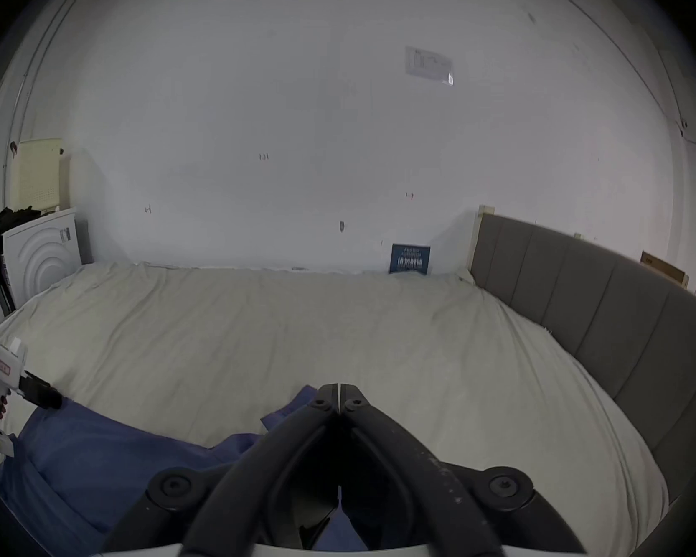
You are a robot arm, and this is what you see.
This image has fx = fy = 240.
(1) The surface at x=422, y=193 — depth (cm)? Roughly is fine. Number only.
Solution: 94
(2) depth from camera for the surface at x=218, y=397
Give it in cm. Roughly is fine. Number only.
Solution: 32
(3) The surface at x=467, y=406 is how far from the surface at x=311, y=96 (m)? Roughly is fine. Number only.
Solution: 1.10
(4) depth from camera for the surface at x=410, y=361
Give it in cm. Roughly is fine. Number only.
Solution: 44
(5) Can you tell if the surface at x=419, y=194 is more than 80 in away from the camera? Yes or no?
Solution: No
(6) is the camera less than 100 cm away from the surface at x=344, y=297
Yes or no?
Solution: Yes
